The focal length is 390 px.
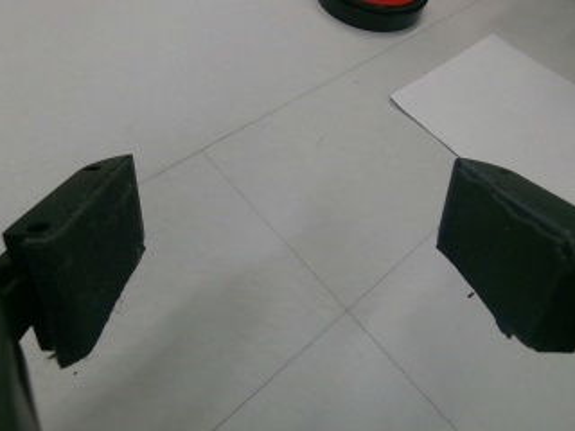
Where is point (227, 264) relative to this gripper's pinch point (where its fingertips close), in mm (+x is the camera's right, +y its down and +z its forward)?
(-22, 23, 39)

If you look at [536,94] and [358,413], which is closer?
[358,413]

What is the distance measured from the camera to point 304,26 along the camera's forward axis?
0.756ft

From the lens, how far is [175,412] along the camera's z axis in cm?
11.9

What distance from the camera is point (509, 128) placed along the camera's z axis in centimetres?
21.0

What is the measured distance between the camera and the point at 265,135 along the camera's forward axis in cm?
18.2

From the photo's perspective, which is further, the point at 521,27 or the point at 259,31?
the point at 521,27

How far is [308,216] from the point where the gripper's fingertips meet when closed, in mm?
57

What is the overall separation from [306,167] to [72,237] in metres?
0.120

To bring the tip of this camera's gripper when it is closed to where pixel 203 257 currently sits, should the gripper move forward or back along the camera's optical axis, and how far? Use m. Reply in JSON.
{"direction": "forward", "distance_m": 0.039}

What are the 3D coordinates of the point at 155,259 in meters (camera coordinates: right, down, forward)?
(-0.050, 0.016, 0.143)

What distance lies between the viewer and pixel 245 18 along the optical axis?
22.6 centimetres

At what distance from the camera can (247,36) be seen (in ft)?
0.715

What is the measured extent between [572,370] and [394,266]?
0.072m

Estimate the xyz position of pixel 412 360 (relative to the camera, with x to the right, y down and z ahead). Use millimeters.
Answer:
(44, 51, 139)

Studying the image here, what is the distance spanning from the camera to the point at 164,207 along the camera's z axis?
15.5 centimetres

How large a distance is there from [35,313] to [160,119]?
0.127 m

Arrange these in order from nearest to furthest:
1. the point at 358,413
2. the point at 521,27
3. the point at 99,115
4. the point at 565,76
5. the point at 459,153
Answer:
the point at 358,413 < the point at 99,115 < the point at 459,153 < the point at 565,76 < the point at 521,27

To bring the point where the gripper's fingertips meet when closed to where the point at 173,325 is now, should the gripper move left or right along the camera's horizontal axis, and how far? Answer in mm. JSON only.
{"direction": "left", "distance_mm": 38}

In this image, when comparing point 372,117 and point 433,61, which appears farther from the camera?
point 433,61

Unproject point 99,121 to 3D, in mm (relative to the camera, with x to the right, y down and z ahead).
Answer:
(-85, -43, 172)

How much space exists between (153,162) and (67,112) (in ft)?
0.162

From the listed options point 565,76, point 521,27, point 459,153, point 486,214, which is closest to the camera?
point 486,214

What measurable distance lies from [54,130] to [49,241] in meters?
0.128

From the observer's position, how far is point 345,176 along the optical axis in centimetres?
17.7

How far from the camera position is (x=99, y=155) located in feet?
0.534

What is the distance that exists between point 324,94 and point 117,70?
0.105 m
